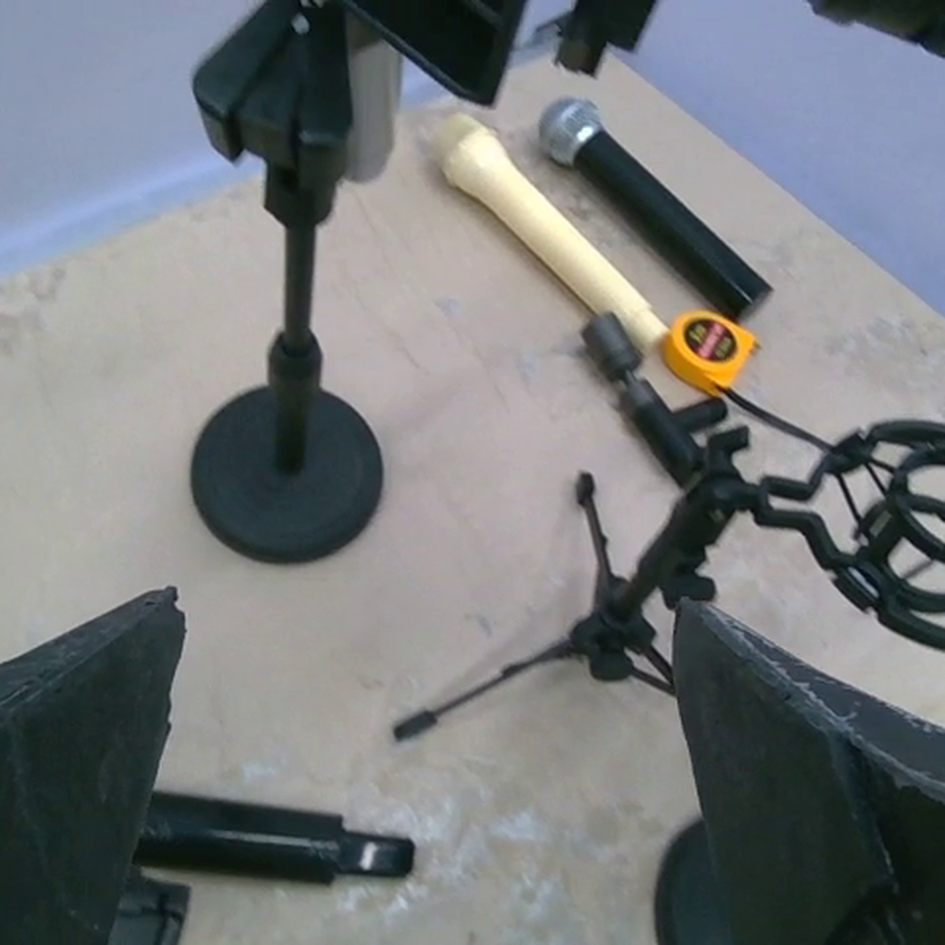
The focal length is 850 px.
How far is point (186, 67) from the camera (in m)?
0.57
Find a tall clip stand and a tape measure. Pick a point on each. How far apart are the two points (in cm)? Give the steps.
Tall clip stand: at (290, 467), depth ≈ 47.6 cm
Tape measure: at (707, 343), depth ≈ 59.3 cm
Offset in the image plane ≈ 28.1 cm
Depth offset = 59.3 - 47.6 = 11.7 cm
Distance = √(offset in the image plane² + depth offset²) = √(28.1² + 11.7²) = 30.4 cm
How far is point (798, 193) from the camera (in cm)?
73.9
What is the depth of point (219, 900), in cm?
38.5
